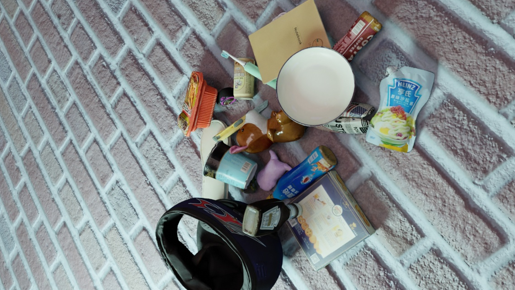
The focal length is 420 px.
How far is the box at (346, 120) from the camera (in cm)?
102.1
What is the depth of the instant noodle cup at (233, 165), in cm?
112.3
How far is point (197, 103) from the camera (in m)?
1.19
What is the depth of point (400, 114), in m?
0.92
